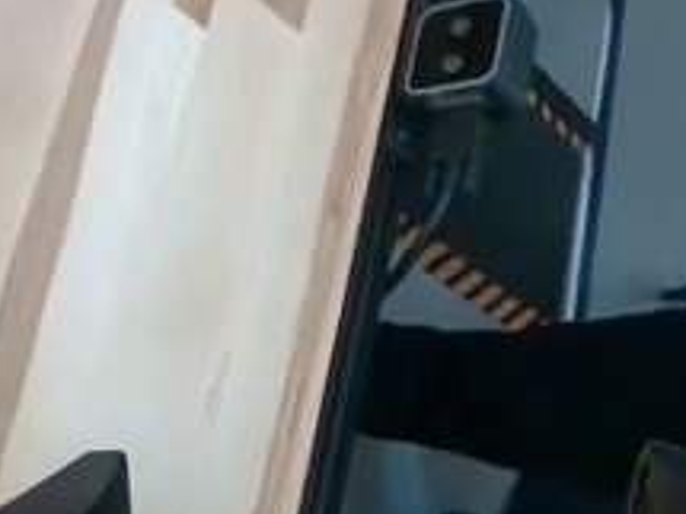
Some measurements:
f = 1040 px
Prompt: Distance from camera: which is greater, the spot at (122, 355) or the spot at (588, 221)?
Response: spot at (588, 221)

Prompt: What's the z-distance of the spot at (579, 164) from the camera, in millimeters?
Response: 2258

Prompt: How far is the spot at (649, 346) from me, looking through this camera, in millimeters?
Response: 824

